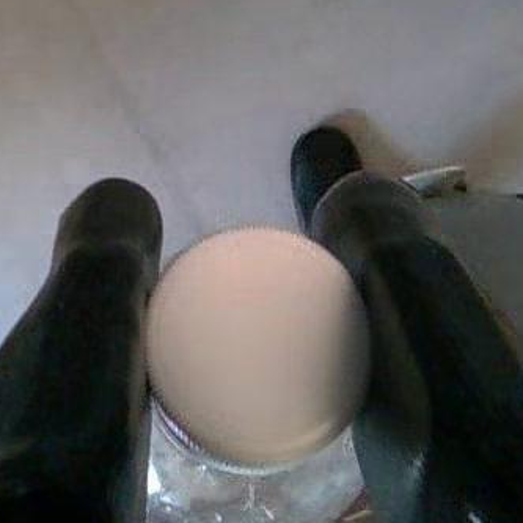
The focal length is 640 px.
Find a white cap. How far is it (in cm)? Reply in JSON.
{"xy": [258, 325], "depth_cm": 7.5}
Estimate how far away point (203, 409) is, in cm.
7.2
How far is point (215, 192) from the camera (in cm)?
63.3
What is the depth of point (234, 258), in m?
0.080
